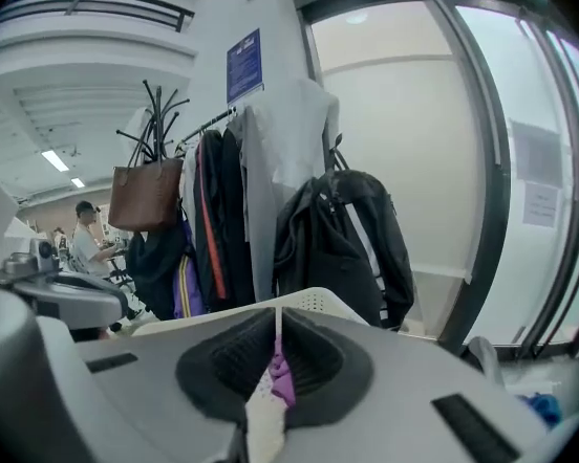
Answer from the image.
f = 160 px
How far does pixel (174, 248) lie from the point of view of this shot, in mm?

551 millimetres.

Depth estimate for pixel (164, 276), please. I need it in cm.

54.2 centimetres.

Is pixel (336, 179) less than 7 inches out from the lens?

No.

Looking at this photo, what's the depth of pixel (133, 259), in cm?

45.4 centimetres.

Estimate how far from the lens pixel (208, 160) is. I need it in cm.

48.3 centimetres.

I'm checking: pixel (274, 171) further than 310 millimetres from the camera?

Yes.

